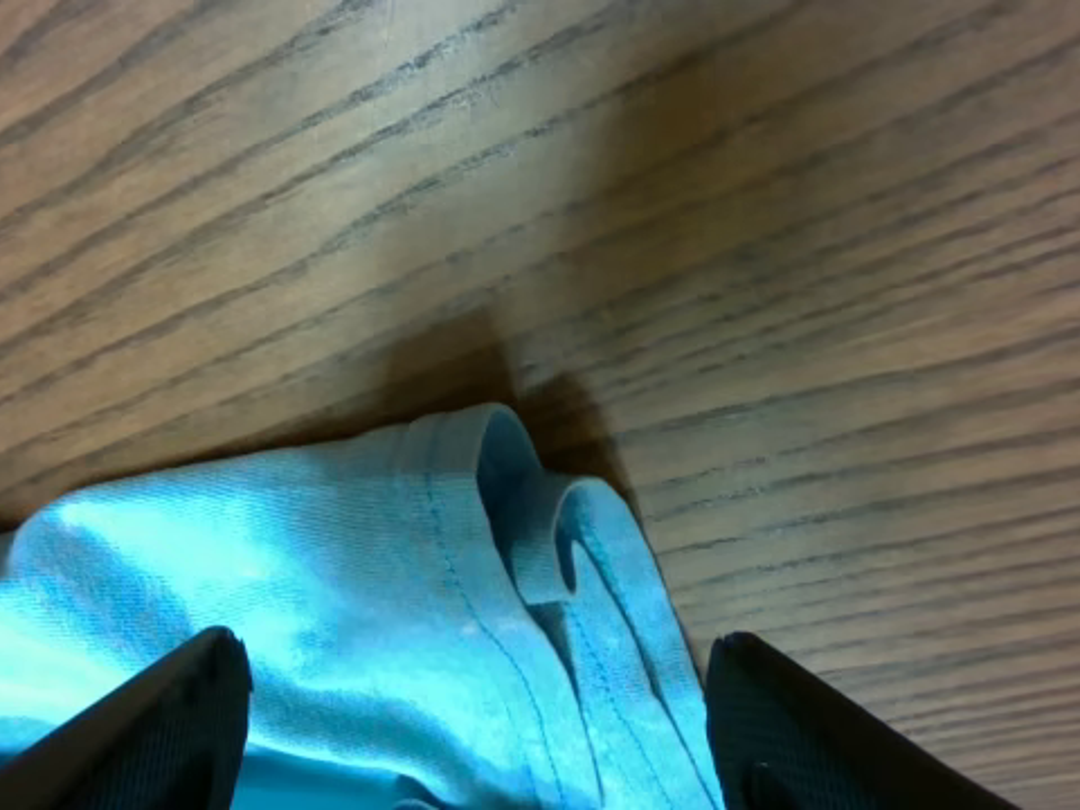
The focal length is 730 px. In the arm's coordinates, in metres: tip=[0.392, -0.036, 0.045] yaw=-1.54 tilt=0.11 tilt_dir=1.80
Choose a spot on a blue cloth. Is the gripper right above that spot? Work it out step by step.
Blue cloth: at (428, 581)
Spot straight below the gripper: (491, 547)
Offset right in the picture ≈ -0.010 m
Offset up in the picture ≈ -0.009 m
Picture right, in the arm's axes = (cos(yaw), sin(yaw)) = (cos(-1.54), sin(-1.54)) = (0.031, -1.000)
Picture up, in the arm's axes = (-sin(yaw), cos(yaw)) = (1.000, 0.031)
Move = offset right · picture right + offset up · picture up = -0.010 · (0.031, -1.000) + (-0.009) · (1.000, 0.031) = (-0.009, 0.010) m
New position = tip + move = (0.392, -0.036) + (-0.009, 0.010) = (0.383, -0.026) m
Length of the move = √((-0.009)² + 0.010²) = 0.013 m
Lined up (within 0.02 m)? 0.013 < 0.02, so yes
